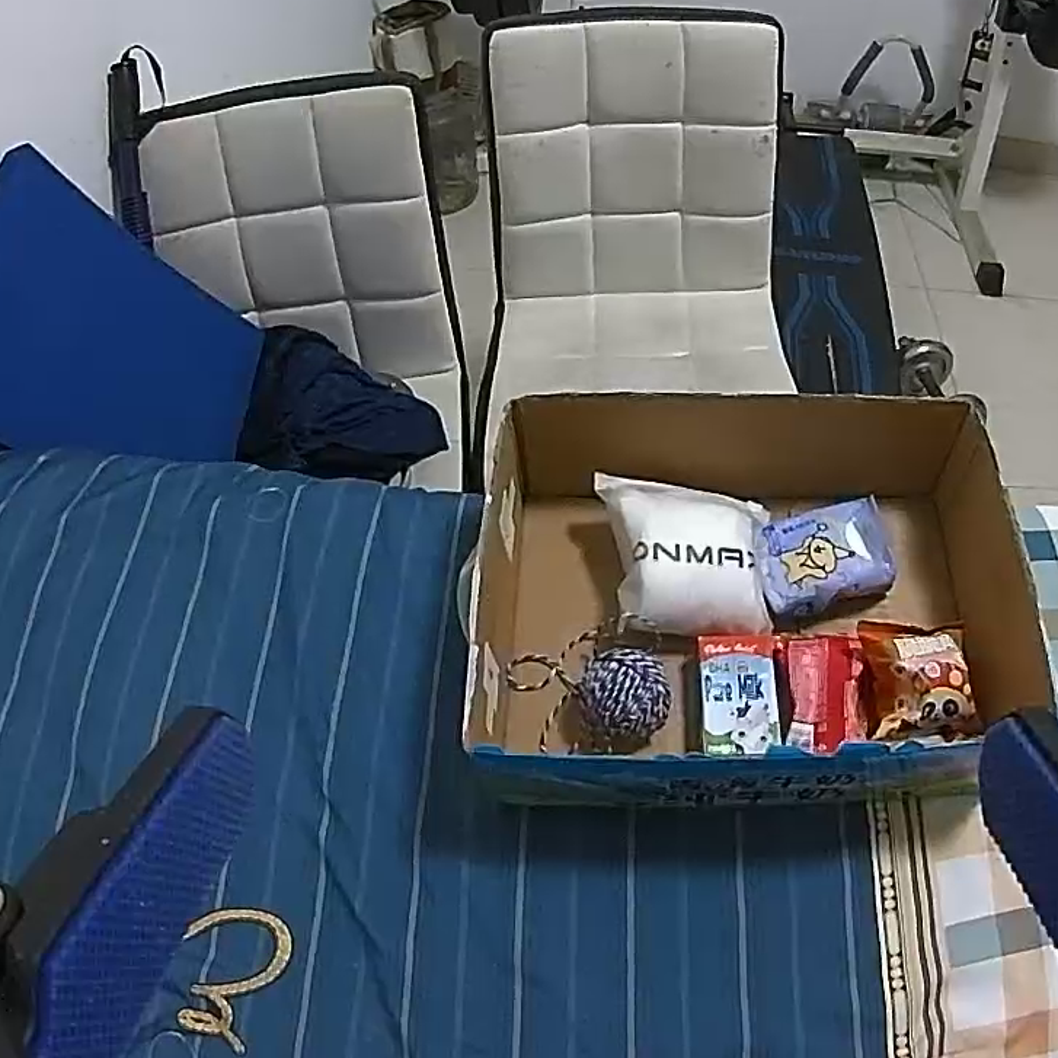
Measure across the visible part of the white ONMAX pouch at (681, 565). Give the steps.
True size ≈ 9.8 cm
Endpoints: (680, 488), (682, 634)
Size in pixels = √((682 - 680)² + (634 - 488)²) = 146 px
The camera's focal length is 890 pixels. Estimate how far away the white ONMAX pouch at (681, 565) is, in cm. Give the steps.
Distance = focal length × true size / size in pixels = 890 × 9.8 / 146 = 59.7 cm
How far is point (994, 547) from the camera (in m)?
0.543
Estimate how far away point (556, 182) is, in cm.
115.5
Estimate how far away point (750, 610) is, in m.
0.568
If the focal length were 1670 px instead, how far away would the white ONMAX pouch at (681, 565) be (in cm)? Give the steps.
Distance = focal length × true size / size in pixels = 1670 × 9.8 / 146 = 112.1 cm
